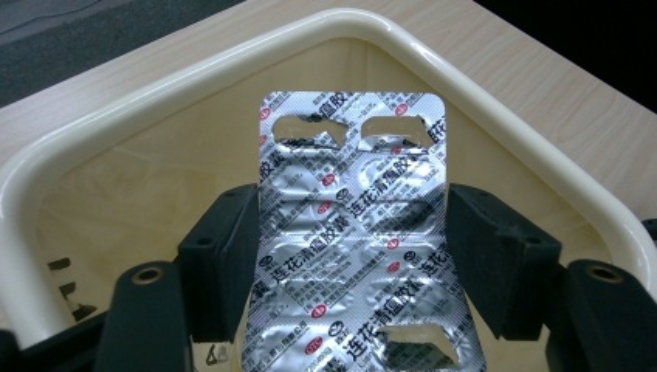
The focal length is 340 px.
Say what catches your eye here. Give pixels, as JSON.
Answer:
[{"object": "silver blister pack", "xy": [352, 233]}]

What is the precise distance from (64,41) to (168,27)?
35.0cm

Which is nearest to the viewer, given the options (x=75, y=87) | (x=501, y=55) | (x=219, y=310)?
(x=219, y=310)

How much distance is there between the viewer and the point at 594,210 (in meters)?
0.115

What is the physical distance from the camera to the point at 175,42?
33.0 centimetres

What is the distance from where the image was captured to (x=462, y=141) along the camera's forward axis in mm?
145

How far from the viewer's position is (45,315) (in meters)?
0.075

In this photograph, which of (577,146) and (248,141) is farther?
(577,146)

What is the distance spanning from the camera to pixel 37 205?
91mm

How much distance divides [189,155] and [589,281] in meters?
0.130

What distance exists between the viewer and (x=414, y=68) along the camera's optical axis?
0.141m

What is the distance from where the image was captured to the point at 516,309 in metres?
0.071

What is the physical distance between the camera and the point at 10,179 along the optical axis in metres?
0.087

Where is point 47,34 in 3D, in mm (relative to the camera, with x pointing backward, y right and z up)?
(-1187, -1000, 539)

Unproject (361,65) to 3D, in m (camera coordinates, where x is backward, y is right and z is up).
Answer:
(-0.159, 0.016, 0.057)

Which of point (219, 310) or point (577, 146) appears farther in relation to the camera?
point (577, 146)

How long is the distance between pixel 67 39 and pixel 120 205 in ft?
4.799
